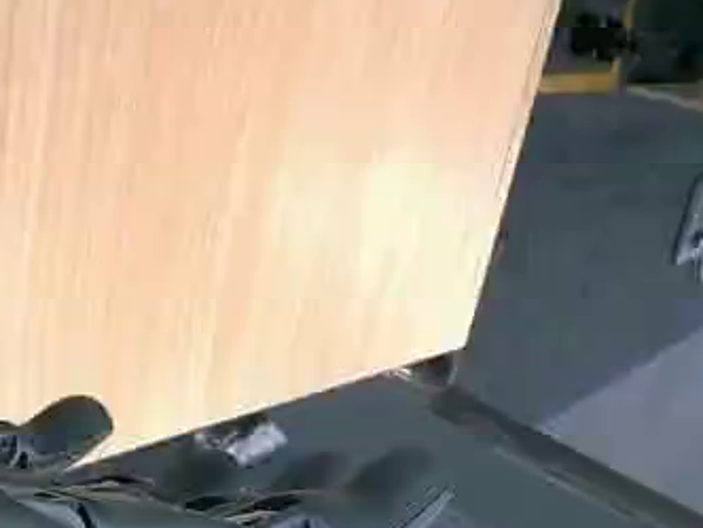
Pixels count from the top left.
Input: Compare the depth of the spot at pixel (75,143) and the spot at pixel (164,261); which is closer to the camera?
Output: spot at pixel (75,143)
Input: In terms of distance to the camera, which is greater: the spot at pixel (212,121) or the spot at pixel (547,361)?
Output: spot at pixel (547,361)
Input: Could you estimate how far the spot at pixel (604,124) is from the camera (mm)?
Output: 2629
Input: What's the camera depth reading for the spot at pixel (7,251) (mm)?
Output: 343
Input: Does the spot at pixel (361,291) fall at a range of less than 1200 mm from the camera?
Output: Yes
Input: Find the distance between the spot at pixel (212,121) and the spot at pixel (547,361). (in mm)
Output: 2621
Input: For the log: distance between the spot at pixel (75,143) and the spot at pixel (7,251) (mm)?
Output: 50
